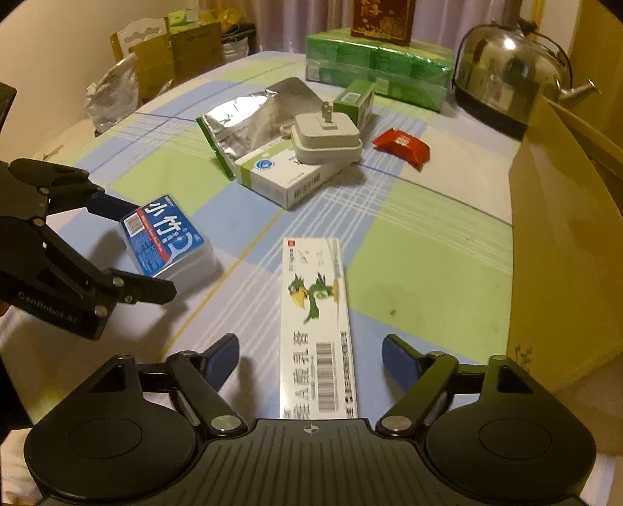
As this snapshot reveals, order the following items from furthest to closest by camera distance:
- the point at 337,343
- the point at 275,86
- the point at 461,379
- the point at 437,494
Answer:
the point at 275,86, the point at 337,343, the point at 461,379, the point at 437,494

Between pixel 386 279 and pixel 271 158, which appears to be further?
pixel 271 158

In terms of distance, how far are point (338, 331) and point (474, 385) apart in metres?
0.105

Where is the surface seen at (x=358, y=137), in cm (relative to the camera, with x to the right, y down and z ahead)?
(4.6, -12.4, 25.1)

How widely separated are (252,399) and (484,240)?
0.242 metres

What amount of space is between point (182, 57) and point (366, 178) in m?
1.153

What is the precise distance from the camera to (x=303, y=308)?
0.189 m

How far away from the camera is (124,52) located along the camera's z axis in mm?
872

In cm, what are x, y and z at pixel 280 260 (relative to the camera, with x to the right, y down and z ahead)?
(-2.2, -0.8, 22.2)

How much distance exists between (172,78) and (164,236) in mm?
1156

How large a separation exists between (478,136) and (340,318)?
403 mm

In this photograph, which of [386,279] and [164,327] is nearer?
[164,327]

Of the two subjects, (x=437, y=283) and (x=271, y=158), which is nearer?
(x=437, y=283)

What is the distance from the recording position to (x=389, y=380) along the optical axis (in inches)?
6.57

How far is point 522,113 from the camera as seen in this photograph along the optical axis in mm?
368

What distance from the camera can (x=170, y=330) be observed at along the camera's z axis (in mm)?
182

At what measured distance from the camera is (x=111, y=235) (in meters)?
0.233

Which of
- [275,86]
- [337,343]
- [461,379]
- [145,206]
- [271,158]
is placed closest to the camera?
[461,379]

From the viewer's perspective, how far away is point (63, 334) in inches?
6.60

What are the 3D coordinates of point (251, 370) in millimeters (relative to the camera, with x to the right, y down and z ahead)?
(-35, 61, 169)

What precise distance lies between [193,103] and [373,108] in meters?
0.304

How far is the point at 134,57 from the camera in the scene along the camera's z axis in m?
0.764

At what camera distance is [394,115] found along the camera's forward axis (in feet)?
1.290
